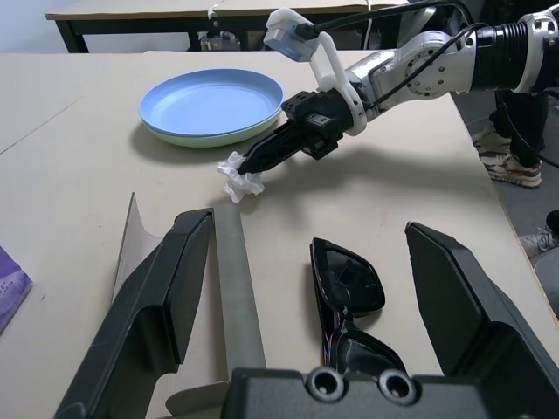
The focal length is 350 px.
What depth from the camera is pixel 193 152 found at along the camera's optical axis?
0.420 metres

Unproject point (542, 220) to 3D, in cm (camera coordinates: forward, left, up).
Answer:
(130.9, -101.2, -3.2)

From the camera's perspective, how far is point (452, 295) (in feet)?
0.300

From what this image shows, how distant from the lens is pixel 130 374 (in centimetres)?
7.3

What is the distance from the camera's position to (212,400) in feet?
0.641

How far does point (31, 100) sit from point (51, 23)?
98.8 centimetres

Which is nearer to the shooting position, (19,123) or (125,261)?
(125,261)

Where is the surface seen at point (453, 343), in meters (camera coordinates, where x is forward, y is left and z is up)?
(0.089, -0.045, -0.034)

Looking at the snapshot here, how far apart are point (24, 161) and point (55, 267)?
0.705 ft

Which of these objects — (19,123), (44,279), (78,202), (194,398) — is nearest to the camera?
(194,398)

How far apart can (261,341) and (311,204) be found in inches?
6.11

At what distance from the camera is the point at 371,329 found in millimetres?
235

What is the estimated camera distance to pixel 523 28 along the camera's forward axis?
0.288 metres

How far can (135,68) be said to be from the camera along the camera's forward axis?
655 mm

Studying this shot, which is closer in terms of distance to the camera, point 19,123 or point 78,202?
point 78,202

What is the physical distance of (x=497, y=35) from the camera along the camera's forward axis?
294mm

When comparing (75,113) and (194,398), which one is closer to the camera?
(194,398)

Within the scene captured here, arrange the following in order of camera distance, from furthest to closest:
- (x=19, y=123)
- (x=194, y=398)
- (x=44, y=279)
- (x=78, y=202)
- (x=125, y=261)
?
(x=19, y=123) → (x=78, y=202) → (x=44, y=279) → (x=125, y=261) → (x=194, y=398)

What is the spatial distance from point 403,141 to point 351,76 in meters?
0.119

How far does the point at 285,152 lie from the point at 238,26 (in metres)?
0.889

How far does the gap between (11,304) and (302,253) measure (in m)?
0.225

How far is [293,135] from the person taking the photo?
12.83 inches

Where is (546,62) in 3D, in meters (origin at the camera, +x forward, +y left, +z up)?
(0.287, -0.224, 0.126)
